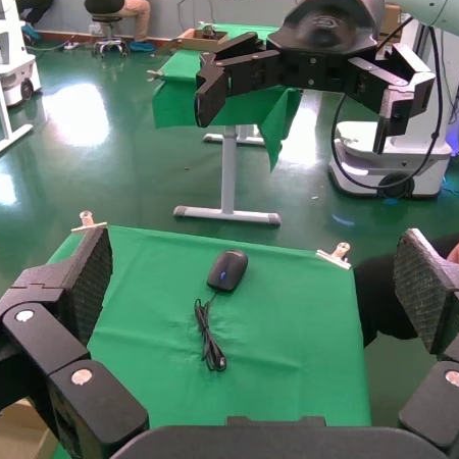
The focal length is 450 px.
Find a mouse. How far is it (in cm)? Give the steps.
Location: (227, 270)
Opposite edges: (219, 292), (236, 250)
Size in the image = sqrt((236 - 219)^2 + (292 - 250)^2) = 45 px
Real size: about 9.1 cm
Depth = focal length * real size / size in the image = 450 * 9.1 / 45 = 91.0 cm
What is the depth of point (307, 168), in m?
2.470
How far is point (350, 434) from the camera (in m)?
0.071
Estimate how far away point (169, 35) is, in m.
4.395
